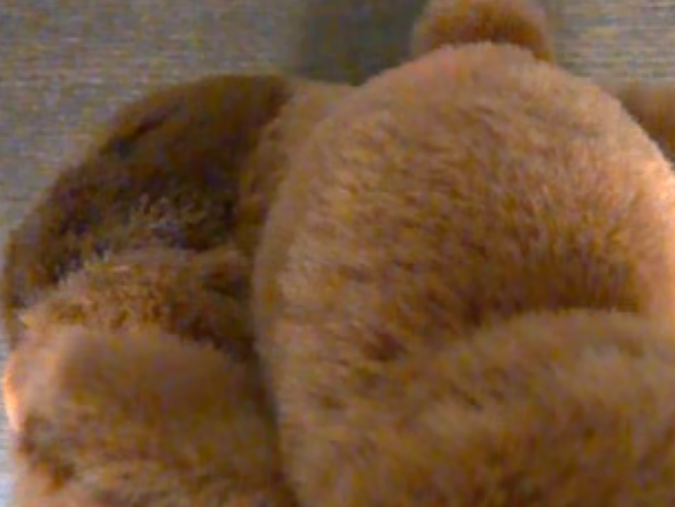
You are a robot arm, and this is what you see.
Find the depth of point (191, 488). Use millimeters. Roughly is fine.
roughly 83 millimetres
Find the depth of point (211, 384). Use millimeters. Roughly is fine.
roughly 83 millimetres
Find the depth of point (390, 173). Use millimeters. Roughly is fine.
roughly 69 millimetres
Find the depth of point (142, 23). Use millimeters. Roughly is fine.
roughly 152 millimetres
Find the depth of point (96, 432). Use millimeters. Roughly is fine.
roughly 86 millimetres
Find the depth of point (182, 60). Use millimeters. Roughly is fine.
roughly 151 millimetres
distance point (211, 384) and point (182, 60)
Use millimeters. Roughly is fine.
roughly 88 millimetres
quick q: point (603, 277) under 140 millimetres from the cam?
yep
